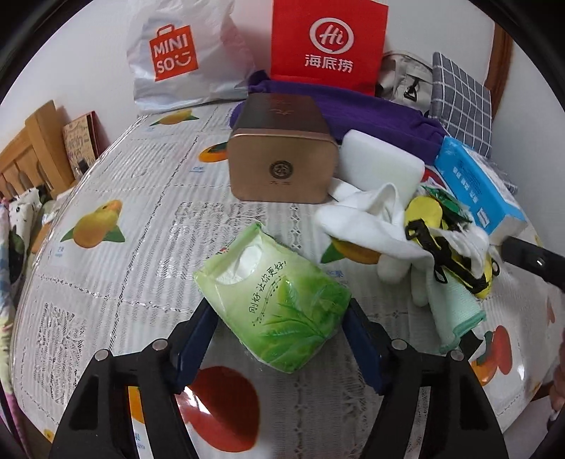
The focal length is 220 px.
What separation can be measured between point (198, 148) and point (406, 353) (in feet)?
0.897

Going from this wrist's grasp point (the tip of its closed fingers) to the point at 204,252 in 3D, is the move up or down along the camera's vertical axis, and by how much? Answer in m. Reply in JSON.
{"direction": "up", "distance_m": 0.030}

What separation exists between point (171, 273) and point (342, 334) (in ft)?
0.390

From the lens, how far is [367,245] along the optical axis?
4.85 inches

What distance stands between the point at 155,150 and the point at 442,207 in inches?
12.82

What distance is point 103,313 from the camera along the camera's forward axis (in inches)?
4.38

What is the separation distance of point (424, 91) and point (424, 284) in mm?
485

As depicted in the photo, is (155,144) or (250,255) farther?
(155,144)

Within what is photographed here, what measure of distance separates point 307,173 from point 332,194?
0.123 feet

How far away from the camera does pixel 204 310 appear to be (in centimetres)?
9.8

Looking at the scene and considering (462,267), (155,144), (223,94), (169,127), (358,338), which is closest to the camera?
(358,338)

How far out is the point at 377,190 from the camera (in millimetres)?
142

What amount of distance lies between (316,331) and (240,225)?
10.2 cm

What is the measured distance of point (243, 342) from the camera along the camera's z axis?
9.3 centimetres

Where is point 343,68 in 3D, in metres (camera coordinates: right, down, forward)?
(0.129, -0.355, 0.314)

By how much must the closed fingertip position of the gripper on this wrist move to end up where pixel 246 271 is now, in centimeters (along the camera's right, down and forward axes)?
(-1.5, -2.3, -3.0)

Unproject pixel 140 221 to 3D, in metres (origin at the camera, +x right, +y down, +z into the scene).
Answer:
(-0.122, -0.021, 0.162)

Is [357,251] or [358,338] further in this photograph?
[357,251]

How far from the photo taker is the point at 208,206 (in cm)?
17.6

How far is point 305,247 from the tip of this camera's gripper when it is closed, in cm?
4.6

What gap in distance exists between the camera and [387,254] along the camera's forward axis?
0.118 meters

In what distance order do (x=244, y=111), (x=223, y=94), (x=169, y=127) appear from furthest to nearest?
(x=223, y=94) > (x=169, y=127) > (x=244, y=111)

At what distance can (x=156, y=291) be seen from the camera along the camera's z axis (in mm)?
127

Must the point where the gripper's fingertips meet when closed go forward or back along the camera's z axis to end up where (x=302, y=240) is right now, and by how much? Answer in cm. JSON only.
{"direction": "forward", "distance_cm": 2.9}

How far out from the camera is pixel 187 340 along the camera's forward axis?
76mm

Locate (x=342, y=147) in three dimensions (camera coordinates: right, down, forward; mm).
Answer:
(59, -91, 182)

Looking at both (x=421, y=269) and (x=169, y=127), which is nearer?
(x=421, y=269)
